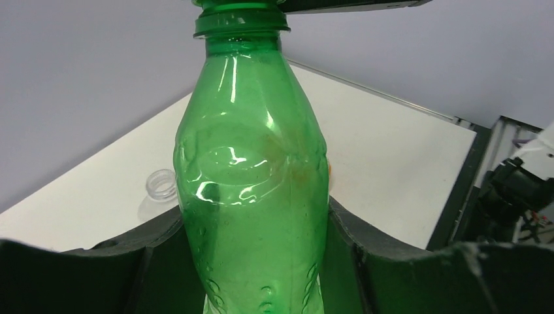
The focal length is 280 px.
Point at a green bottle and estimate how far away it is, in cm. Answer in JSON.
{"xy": [251, 159], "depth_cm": 8.2}
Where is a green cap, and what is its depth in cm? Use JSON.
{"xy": [229, 16], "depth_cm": 8.1}
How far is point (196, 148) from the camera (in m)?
0.08
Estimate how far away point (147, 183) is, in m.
0.32
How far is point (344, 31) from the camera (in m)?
0.81
